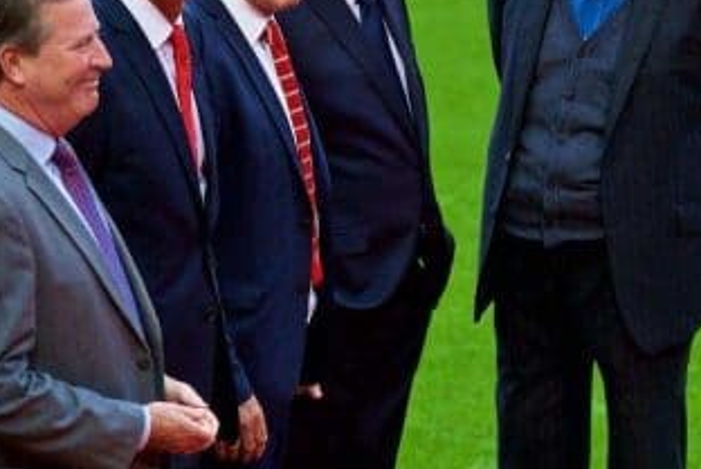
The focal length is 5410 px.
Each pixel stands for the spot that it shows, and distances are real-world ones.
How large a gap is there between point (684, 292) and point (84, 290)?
8.76ft

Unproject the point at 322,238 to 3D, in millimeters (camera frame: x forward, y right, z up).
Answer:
(10329, -54, -9)

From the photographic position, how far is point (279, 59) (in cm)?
1020

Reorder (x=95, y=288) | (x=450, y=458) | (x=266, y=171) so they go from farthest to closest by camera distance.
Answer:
(x=450, y=458)
(x=266, y=171)
(x=95, y=288)

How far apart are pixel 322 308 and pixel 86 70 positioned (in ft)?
7.67

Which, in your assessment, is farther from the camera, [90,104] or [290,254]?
[290,254]

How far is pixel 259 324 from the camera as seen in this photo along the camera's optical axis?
9807mm

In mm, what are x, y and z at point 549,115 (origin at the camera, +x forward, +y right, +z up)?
(10699, 393, 236)

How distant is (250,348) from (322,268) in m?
0.59

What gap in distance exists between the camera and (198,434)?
837cm

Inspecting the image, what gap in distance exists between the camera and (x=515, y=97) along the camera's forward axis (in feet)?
35.4

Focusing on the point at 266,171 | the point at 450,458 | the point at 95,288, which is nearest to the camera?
the point at 95,288

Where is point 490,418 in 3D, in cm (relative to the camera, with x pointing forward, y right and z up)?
(1438, 37, -49)

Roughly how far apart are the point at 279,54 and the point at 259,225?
0.57m

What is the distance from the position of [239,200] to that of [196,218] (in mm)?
558

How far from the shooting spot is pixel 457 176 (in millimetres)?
17747

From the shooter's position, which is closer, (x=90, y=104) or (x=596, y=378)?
(x=90, y=104)

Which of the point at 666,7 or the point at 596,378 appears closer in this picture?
the point at 666,7

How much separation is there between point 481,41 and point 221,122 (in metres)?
10.4

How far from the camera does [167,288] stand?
30.0 feet

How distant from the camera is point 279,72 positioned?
33.2 ft

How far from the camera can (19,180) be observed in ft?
26.6

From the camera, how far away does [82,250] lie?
26.9ft
